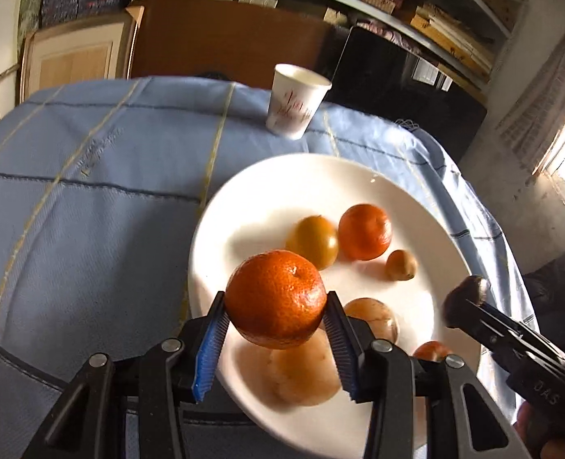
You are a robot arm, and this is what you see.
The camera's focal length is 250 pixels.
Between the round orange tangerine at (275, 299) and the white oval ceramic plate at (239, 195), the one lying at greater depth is the white oval ceramic plate.
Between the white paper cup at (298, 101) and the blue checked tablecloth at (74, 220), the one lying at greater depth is the white paper cup.
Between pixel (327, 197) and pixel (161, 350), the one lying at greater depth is pixel (327, 197).
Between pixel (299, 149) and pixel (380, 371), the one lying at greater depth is pixel (299, 149).
